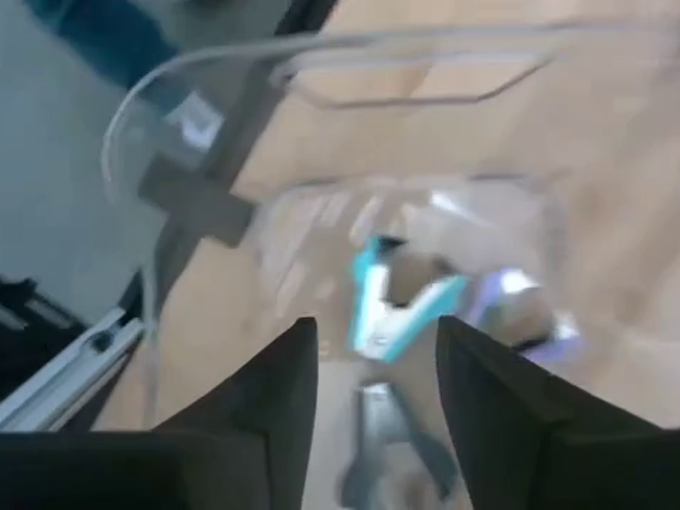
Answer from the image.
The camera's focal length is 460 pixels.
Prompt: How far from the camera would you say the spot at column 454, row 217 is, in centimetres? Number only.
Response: 22

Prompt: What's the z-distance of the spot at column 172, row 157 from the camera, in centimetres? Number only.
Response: 24

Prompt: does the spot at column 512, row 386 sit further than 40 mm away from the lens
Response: Yes

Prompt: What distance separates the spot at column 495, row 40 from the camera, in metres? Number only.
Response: 0.22

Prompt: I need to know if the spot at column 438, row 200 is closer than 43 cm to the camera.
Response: Yes

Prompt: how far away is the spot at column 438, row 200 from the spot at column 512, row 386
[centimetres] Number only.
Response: 15

